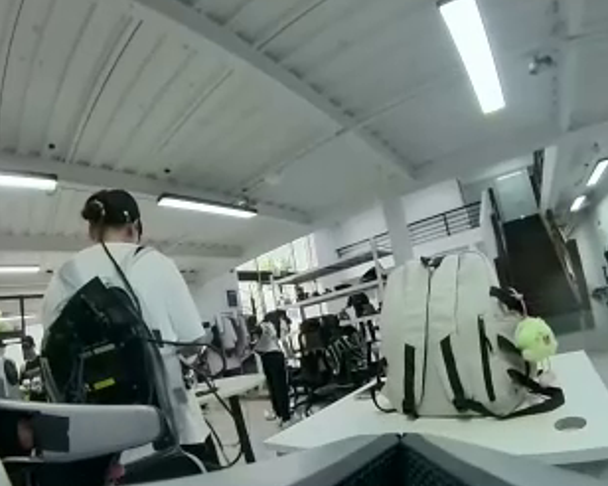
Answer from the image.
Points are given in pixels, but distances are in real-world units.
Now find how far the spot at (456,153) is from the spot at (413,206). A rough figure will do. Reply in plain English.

Approximately 1.3 m.

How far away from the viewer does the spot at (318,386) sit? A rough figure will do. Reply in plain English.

Roughly 3.3 m.

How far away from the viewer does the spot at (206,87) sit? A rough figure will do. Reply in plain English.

The spot at (206,87) sits about 2.3 m away.

